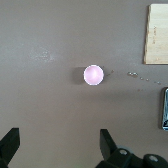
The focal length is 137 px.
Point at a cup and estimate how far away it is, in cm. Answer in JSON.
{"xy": [94, 75], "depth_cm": 58.6}
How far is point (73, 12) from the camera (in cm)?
56.2
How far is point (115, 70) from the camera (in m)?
0.60
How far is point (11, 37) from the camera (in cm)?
57.6
